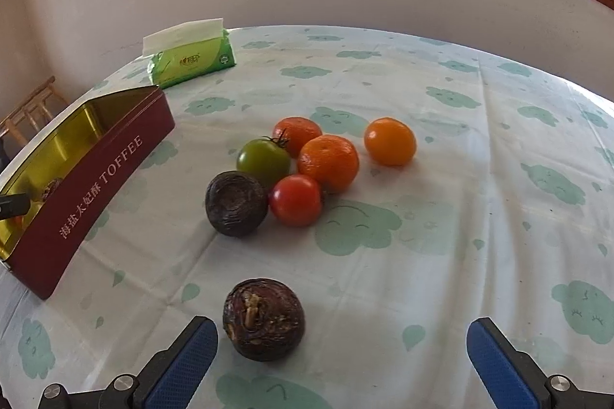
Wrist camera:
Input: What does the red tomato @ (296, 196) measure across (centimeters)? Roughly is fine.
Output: 3 cm
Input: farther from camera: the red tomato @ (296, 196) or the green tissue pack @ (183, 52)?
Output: The green tissue pack
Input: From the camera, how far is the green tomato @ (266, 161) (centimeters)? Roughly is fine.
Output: 18 cm
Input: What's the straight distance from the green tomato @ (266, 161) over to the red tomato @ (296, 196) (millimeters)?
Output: 36 mm
